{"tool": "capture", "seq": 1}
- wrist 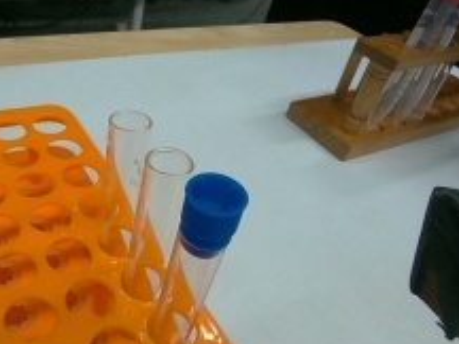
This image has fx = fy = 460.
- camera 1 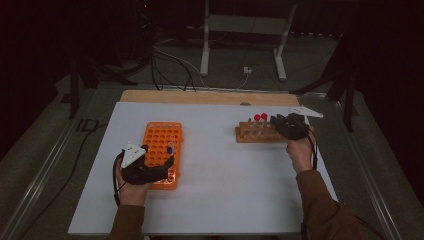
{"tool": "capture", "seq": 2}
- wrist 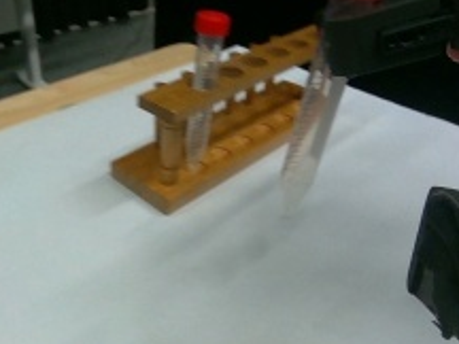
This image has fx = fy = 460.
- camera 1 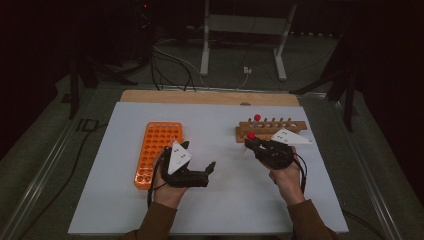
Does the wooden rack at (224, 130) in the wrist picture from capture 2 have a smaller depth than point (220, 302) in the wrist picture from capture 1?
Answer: No
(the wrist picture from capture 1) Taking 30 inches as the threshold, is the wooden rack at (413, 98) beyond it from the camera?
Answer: No
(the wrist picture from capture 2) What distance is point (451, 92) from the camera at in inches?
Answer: Approximately 36.2 inches
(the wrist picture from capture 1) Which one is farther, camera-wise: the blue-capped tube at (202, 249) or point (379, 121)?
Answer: Point (379, 121)
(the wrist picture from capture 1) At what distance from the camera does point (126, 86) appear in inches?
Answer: Approximately 15.2 inches
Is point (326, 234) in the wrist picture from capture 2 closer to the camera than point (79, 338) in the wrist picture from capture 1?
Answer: No
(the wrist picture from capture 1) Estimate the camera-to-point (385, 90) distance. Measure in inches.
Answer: Approximately 15.1 inches
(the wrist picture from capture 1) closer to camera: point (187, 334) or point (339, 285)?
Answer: Point (187, 334)
